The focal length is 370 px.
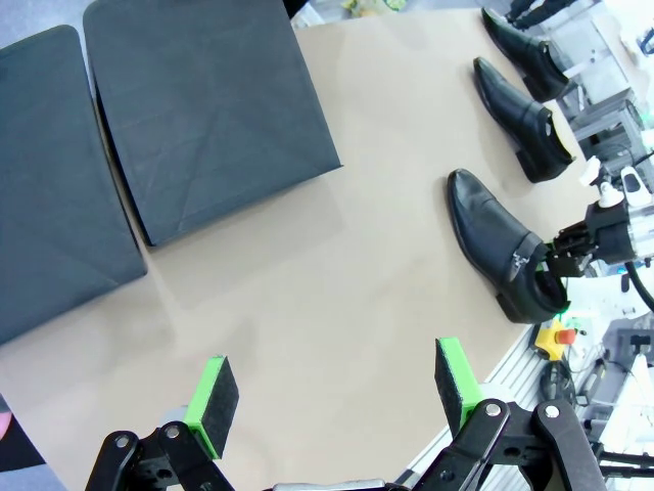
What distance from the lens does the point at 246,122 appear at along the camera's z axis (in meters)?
0.339

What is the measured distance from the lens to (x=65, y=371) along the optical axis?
0.291 metres

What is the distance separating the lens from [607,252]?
1.320 ft

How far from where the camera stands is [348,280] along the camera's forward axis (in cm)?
44.4

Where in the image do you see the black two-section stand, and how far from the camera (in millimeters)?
(205,103), 317 millimeters

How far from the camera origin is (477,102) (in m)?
0.623

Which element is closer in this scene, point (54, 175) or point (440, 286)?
point (54, 175)

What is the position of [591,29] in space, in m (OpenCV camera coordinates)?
(1.956, -1.667, 1.912)

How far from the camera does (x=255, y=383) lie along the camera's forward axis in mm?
376

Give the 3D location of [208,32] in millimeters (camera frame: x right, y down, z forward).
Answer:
(-120, -217, 309)

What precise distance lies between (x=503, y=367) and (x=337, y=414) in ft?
1.576

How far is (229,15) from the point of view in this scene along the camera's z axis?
317 mm

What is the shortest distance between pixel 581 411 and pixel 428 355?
0.758 meters

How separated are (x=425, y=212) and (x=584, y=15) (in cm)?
308.2

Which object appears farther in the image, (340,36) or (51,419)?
(340,36)

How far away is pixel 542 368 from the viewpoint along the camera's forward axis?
777mm

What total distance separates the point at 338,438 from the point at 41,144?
0.435 metres

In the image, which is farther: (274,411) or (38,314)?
(274,411)
